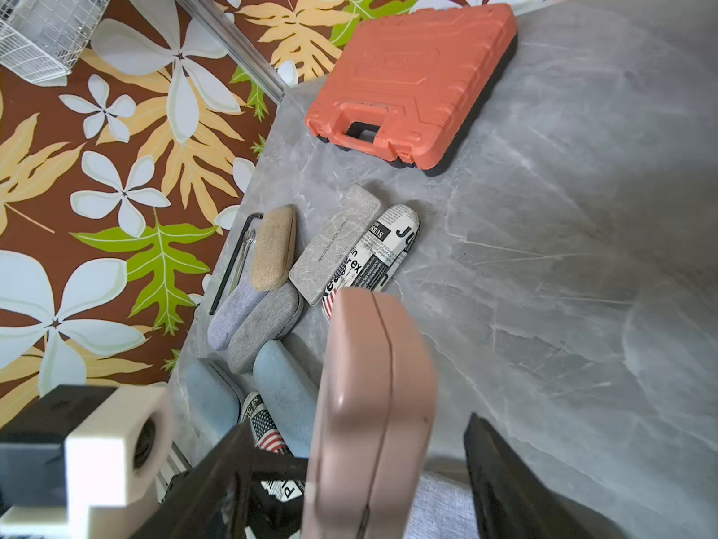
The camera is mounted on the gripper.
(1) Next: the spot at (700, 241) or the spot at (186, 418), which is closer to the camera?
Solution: the spot at (700, 241)
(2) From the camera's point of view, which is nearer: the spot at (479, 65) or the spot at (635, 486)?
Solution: the spot at (635, 486)
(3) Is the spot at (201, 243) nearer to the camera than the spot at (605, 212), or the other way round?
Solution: the spot at (605, 212)
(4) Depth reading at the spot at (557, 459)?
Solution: around 24.2 cm
